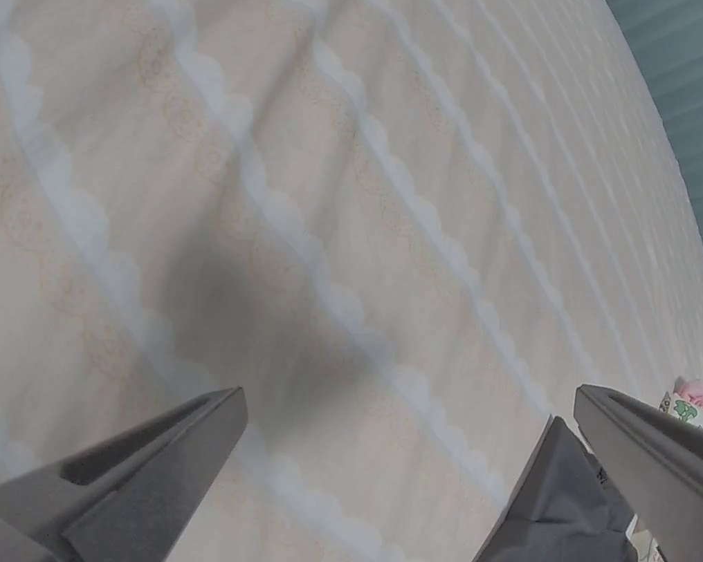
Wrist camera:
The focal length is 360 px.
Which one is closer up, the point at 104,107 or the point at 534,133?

the point at 104,107

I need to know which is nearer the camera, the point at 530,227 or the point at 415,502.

the point at 415,502

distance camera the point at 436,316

206 mm

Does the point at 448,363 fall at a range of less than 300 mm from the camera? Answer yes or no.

yes

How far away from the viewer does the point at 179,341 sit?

137 mm

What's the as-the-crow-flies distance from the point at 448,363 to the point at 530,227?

140 mm

